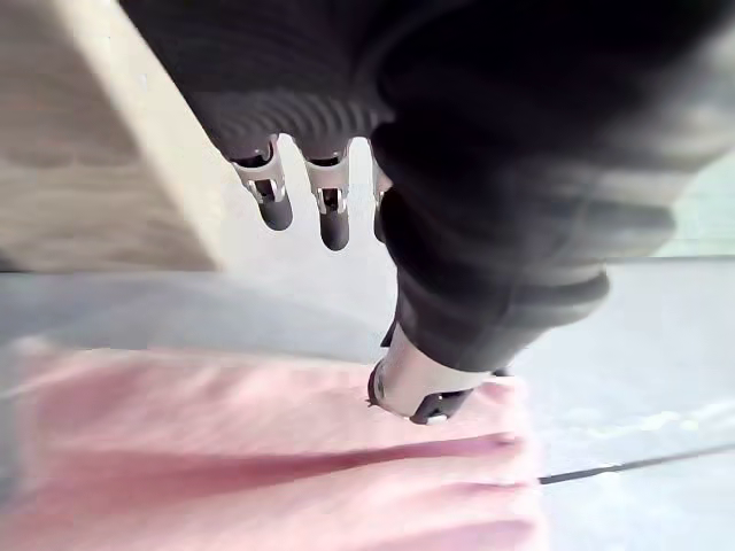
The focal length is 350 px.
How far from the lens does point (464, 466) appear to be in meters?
0.247

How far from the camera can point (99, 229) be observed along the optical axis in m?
0.246

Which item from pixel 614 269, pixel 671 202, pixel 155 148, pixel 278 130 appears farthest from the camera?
pixel 614 269

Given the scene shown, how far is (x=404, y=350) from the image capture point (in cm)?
9.7

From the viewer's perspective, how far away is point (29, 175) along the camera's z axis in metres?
0.183

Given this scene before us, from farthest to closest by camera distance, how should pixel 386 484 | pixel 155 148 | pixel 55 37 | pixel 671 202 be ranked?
1. pixel 386 484
2. pixel 155 148
3. pixel 55 37
4. pixel 671 202

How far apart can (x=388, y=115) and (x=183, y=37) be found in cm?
3.6

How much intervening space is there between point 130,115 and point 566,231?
18.1 cm

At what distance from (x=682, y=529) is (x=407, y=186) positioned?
43.7 centimetres

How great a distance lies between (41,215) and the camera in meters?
0.222

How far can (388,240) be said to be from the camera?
0.072 m

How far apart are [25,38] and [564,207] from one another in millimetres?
173

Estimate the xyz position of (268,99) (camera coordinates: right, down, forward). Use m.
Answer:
(-0.024, -0.041, 0.075)

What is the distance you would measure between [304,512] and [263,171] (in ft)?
0.630

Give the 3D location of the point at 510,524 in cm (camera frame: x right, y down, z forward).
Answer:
(9.1, 16.3, 24.0)

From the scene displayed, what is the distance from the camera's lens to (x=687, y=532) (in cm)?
31.1

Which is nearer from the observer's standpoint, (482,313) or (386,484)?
(482,313)

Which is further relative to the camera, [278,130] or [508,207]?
[278,130]

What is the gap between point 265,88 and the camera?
7.2 centimetres

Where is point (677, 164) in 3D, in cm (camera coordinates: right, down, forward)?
(3.9, -1.6, 4.5)

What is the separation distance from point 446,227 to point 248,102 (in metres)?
0.054

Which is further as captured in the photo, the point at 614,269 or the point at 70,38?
the point at 614,269

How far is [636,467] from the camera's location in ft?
1.050
